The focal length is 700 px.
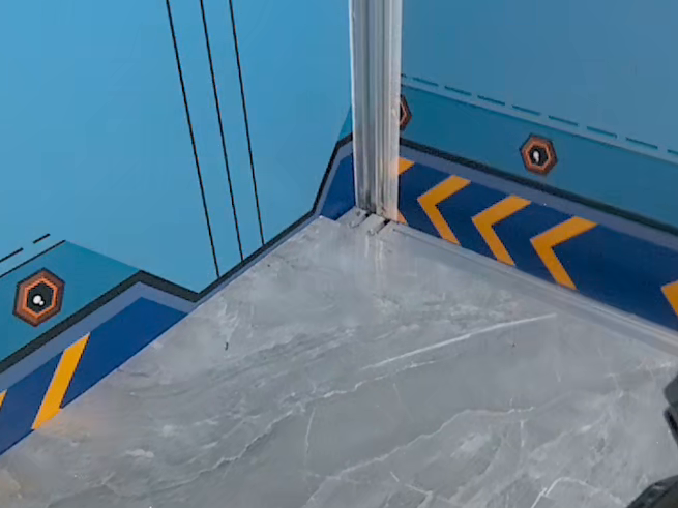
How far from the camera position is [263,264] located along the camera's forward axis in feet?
2.713

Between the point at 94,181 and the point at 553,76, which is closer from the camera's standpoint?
the point at 94,181

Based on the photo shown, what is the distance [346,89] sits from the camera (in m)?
0.875

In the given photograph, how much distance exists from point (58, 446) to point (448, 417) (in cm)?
34.2

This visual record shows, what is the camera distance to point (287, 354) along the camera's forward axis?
0.702 m

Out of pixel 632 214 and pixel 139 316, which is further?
pixel 632 214

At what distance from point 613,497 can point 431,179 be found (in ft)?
1.554

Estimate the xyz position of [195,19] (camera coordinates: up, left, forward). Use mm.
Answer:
(191, 124, 664)

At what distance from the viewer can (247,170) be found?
30.57 inches

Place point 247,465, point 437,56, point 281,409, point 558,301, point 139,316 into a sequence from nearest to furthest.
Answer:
point 247,465 → point 281,409 → point 139,316 → point 558,301 → point 437,56

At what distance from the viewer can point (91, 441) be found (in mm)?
625

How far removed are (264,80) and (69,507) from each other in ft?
1.395

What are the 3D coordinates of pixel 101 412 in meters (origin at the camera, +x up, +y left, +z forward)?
(-0.138, 0.213, 0.652)

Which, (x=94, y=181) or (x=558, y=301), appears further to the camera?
(x=558, y=301)

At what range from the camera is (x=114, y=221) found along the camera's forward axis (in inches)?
25.73

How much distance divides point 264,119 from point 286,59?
0.064 meters

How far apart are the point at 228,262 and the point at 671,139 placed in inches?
19.06

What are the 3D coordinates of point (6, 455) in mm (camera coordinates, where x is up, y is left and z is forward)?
(-165, 280, 616)

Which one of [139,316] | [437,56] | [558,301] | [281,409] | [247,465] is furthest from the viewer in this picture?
[437,56]

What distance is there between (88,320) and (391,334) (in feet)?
0.940

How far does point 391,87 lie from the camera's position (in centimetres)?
87.3

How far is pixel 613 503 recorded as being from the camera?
0.540m

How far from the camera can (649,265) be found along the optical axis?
2.510ft
